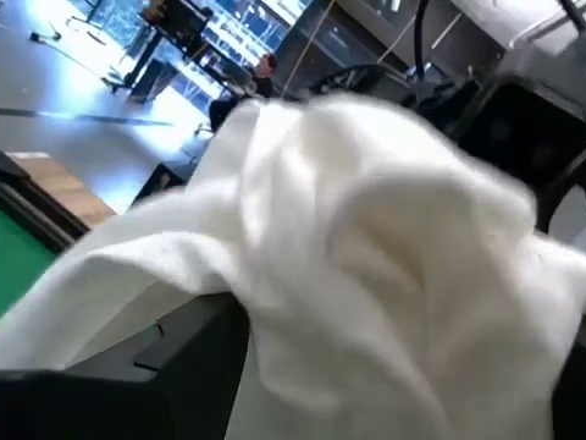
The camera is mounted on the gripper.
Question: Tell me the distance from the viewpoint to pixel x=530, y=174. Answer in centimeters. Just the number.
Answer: 15.5

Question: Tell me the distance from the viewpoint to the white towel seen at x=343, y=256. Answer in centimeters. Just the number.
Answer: 7.7

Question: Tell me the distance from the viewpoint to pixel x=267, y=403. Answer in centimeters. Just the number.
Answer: 8.6

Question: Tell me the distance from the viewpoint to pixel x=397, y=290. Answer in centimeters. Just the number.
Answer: 7.6

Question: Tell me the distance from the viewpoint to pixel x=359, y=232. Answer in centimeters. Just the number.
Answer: 7.6

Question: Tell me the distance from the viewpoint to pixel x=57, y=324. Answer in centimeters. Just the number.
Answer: 10.0

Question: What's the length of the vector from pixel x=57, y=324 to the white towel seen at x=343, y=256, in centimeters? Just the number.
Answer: 7.4

